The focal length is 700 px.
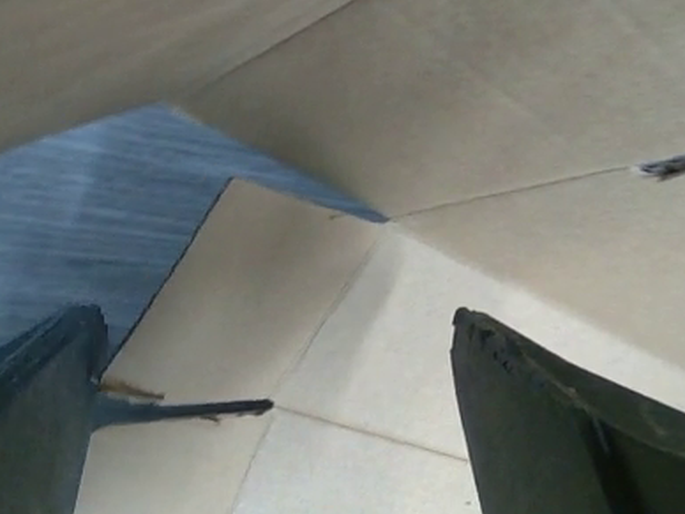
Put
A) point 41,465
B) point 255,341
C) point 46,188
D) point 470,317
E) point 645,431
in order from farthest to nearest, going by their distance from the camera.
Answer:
point 255,341
point 46,188
point 470,317
point 41,465
point 645,431

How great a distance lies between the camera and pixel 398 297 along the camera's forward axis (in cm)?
21.7

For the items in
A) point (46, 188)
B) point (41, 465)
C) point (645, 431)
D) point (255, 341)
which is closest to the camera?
point (645, 431)

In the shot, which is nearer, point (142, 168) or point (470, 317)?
point (470, 317)

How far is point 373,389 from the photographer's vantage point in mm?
217

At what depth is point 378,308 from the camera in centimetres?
21.4

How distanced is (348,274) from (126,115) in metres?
0.078

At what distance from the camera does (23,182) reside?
0.164m

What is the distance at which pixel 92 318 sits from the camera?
13.8cm

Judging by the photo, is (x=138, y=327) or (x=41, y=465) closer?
(x=41, y=465)

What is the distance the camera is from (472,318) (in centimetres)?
13.9

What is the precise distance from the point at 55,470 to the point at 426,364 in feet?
0.443

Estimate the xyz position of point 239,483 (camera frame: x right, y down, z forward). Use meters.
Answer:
(-0.030, 0.065, 0.199)

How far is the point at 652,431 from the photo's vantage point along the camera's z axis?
84 millimetres

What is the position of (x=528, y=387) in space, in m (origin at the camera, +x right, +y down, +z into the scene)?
(0.028, 0.019, 0.106)

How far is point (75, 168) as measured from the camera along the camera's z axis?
170mm

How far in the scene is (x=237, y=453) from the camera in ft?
0.647

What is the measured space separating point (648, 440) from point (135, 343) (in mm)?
135

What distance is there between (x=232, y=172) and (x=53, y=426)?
0.096 m

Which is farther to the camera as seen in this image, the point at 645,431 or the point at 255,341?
the point at 255,341

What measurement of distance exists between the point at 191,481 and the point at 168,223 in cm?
7.2

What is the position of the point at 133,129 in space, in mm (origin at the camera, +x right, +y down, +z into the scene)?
(-54, -33, 176)
